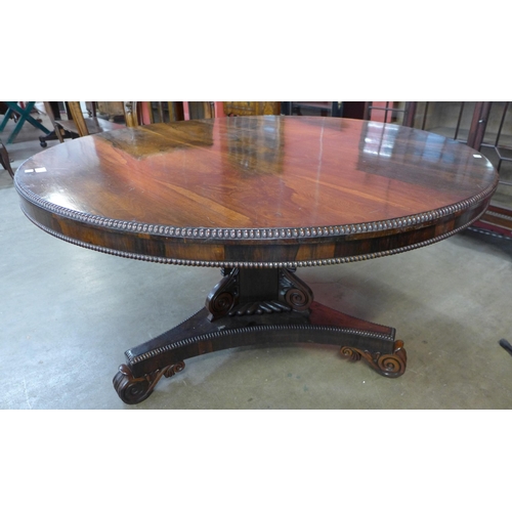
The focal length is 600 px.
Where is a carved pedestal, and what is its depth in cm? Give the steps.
Location: (255, 326)
Endpoints: (126, 352), (392, 328)
Apparent size = sqrt((392 - 126)^2 + (352 - 328)^2) = 267 px
Physical size: about 72.9 cm
Distance = focal length * physical size / apparent size = 600 * 72.9 / 267 = 163.8 cm
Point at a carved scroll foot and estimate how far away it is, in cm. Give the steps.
Location: (140, 384)
Endpoints: (116, 390), (184, 367)
Apparent size = sqrt((184 - 116)^2 + (390 - 367)^2) = 72 px
Physical size: about 18.6 cm
Distance = focal length * physical size / apparent size = 600 * 18.6 / 72 = 155.0 cm
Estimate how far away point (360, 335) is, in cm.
161.1
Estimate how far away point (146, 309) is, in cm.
194.2
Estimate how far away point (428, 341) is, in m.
1.76
